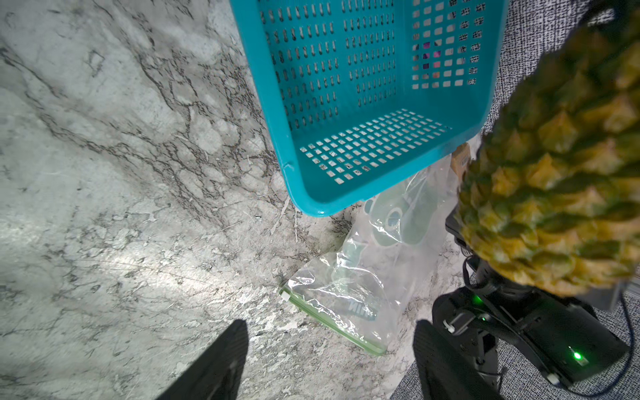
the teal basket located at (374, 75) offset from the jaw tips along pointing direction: 10.1 inches
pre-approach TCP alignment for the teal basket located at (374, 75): Right by 2.5 inches, then up by 3.7 inches
